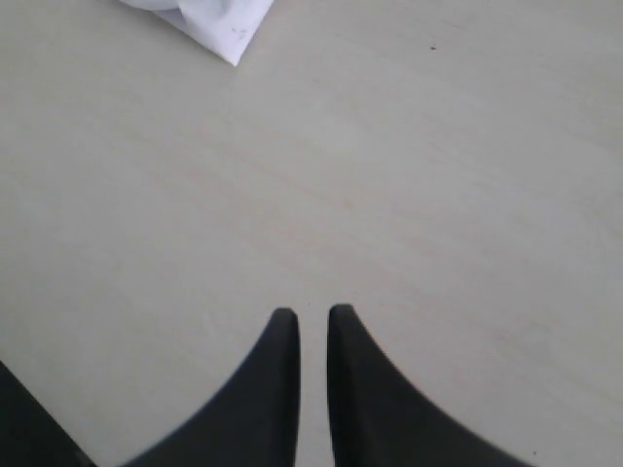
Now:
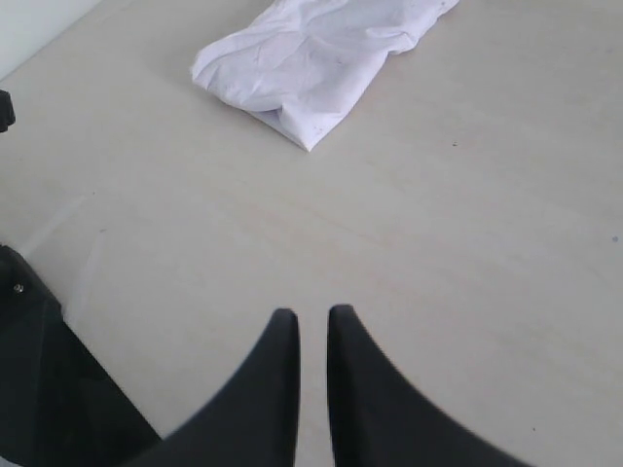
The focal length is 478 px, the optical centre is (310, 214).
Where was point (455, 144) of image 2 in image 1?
[432, 45]
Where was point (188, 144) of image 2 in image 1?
[72, 60]
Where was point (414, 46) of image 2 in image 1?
out of view
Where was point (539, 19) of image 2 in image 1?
out of view
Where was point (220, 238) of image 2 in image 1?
[128, 202]
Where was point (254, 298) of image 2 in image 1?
[179, 286]
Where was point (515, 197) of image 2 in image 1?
[514, 129]
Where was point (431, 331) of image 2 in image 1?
[404, 327]
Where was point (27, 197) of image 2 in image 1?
out of view
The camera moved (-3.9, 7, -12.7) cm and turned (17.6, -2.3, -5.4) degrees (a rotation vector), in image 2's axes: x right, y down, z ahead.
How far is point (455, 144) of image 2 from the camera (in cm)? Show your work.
In image 1: (432, 45)
Lens distortion: small
With the camera's turn undone = (432, 45) rotated by (-17.6, 2.3, 5.4) degrees = (454, 210)
Shift in y = 210 − 144 = 66 px
Pixels from centre = 210 − 214 = -4 px
Depth = (focal length × move down − pixels from centre × move ahead) ÷ shift = (478 × 7 − (-4) × (-12.7)) ÷ 66 = (3346 − 50.8) ÷ 66 = 3295.2 ÷ 66 = 49.9 cm
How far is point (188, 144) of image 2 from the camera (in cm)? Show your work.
In image 1: (72, 60)
Lens distortion: small
With the camera's turn undone = (72, 60) rotated by (-17.6, 2.3, 5.4) degrees = (115, 194)
Shift in x = 115 − 188 = -73 px
Pixels from centre = 115 − 310 = -195 px
Depth = (focal length × move right − pixels from centre × move ahead) ÷ shift = (478 × (-3.9) − (-195) × (-12.7)) ÷ (-73) = (-1864.2 − 2476.5) ÷ (-73) = -4340.7 ÷ (-73) = 59.5 cm
